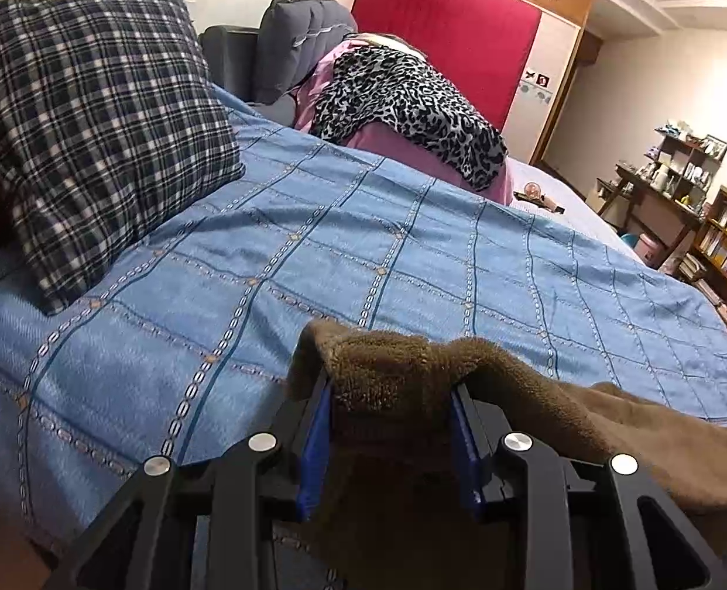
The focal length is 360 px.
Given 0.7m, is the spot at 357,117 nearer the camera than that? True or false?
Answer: False
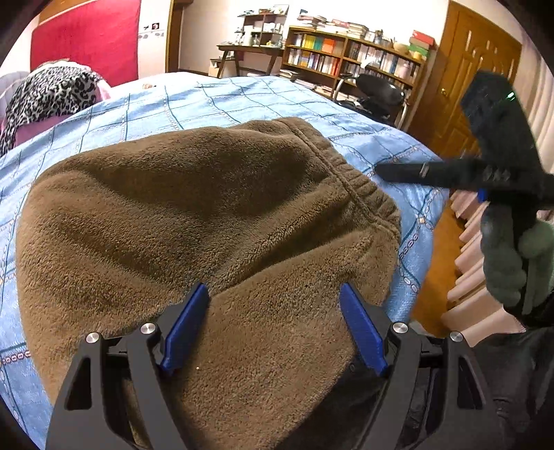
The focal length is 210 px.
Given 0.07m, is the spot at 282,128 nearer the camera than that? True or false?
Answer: False
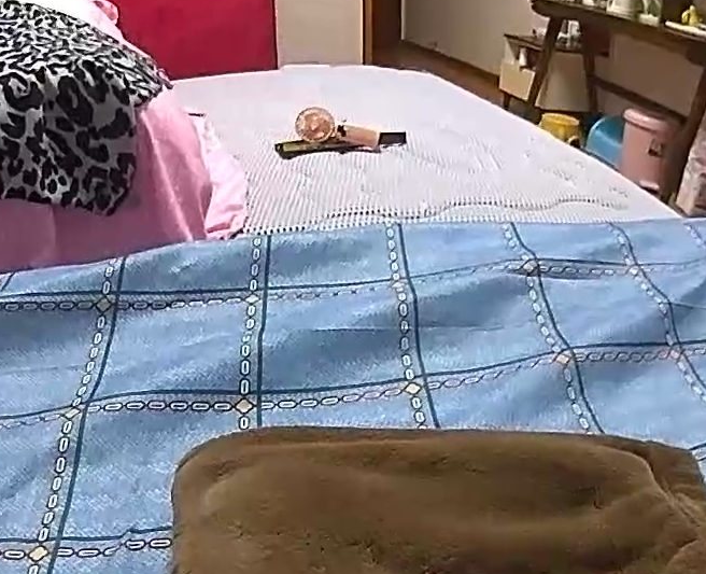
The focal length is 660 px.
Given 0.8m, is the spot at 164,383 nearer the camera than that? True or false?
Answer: True
